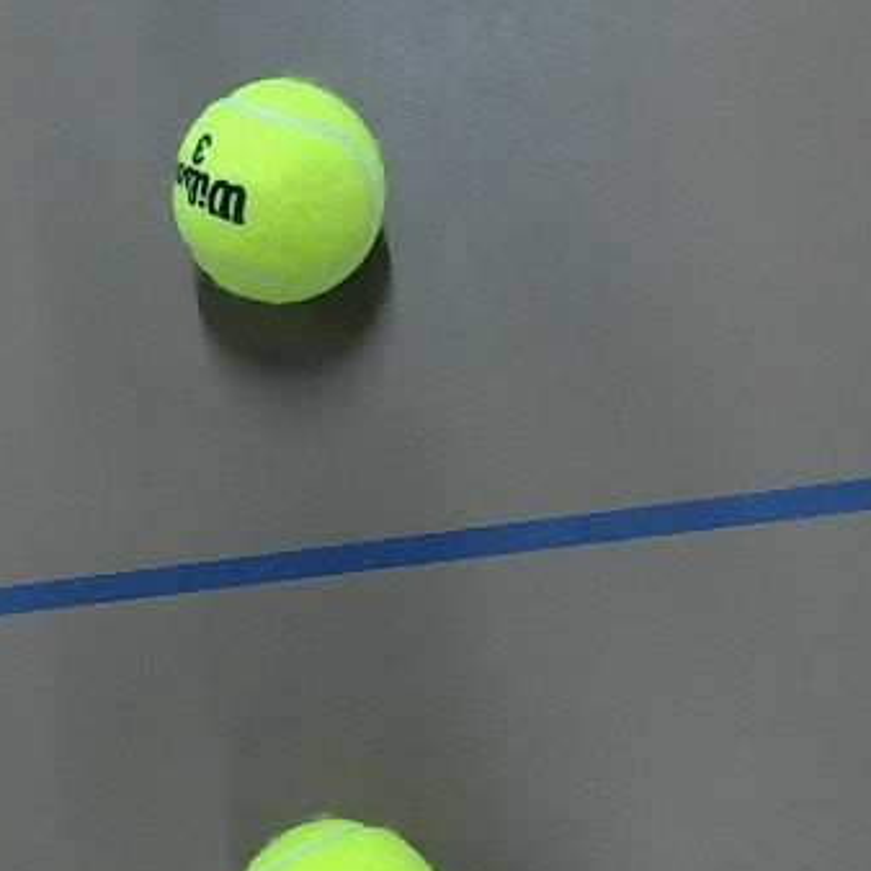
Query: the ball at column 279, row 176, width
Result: About 66 mm across.
